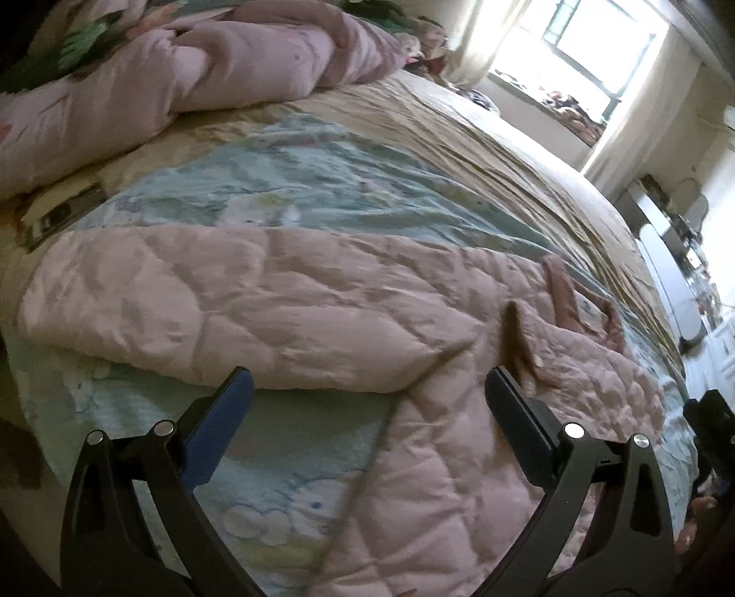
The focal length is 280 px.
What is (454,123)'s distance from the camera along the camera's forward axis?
812 mm

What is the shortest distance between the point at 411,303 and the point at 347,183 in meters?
0.25

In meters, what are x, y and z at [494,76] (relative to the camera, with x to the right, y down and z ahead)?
(1.149, -1.959, 1.813)

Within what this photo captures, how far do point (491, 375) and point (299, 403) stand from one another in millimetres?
152

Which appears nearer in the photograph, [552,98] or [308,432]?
[308,432]

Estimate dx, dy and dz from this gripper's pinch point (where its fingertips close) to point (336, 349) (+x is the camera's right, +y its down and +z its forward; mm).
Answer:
(-22, 6, 67)

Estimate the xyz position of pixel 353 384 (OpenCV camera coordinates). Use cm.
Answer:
(-1.0, 6.4, 19.0)

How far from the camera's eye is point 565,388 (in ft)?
0.78

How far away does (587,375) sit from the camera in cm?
25.1

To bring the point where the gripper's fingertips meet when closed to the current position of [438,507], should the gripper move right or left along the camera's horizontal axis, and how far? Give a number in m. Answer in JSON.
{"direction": "right", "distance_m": 0.050}

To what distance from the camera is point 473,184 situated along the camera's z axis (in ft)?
1.76

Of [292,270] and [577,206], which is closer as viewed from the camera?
[292,270]

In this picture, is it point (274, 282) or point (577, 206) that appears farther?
point (577, 206)

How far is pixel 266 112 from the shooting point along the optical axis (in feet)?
1.64

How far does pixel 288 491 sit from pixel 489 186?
641mm

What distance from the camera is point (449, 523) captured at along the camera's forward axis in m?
0.14

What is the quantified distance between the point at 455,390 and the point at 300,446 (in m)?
0.13

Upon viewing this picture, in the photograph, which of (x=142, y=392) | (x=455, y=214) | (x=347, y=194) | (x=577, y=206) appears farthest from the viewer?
(x=577, y=206)

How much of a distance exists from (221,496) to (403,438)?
14.2cm

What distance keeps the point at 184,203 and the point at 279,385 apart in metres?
0.27

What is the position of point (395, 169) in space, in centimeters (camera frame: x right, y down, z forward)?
(5.1, -22.2, 47.4)

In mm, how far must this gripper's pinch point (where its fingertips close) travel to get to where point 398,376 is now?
87

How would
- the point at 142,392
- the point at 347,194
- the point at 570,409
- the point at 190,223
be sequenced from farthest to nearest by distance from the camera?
the point at 347,194
the point at 190,223
the point at 570,409
the point at 142,392

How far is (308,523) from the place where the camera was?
0.14 m

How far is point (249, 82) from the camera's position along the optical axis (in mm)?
417

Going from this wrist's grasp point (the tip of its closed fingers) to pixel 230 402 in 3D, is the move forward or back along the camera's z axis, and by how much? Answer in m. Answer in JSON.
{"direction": "back", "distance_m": 0.044}

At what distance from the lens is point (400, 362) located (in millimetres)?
210
